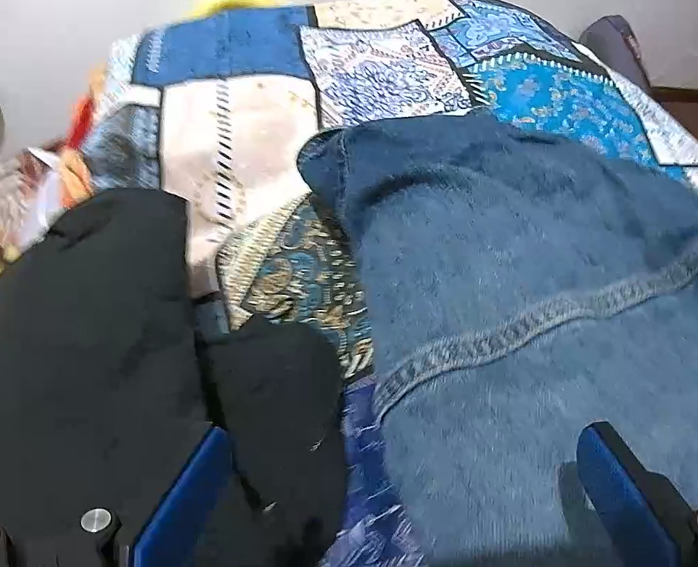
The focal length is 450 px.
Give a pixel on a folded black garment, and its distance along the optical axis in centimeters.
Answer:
(70, 360), 19.9 centimeters

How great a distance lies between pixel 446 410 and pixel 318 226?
20.4cm

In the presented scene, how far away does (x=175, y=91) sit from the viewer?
41.3 centimetres

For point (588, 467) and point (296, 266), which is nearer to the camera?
point (588, 467)

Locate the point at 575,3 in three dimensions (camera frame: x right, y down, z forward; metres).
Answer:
(0.734, -0.979, 1.157)

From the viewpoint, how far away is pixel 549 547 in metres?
0.106

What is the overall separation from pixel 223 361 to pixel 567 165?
21.9 cm

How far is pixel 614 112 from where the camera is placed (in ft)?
1.394

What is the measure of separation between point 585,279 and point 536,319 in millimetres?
34

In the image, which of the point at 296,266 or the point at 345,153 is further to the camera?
the point at 296,266

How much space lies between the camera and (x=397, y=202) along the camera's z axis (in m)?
0.216

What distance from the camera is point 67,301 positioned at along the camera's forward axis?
0.719 ft

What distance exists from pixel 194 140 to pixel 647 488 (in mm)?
431

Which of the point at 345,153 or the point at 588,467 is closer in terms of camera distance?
the point at 588,467

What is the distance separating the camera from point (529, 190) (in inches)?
8.08

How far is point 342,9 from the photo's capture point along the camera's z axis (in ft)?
1.896

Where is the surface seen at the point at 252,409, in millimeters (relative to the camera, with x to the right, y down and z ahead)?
(-50, 63, 215)

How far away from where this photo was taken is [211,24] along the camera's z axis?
1.591 feet
